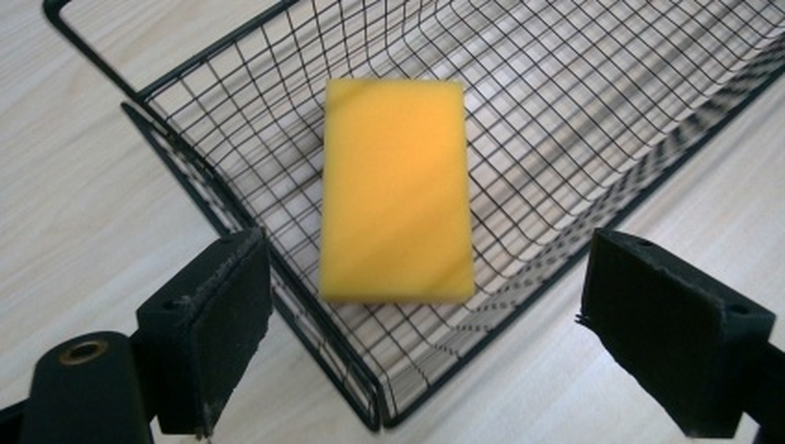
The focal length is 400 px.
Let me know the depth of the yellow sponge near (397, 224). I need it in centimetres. ~18.1 cm
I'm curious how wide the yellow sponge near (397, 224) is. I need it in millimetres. ~66 mm
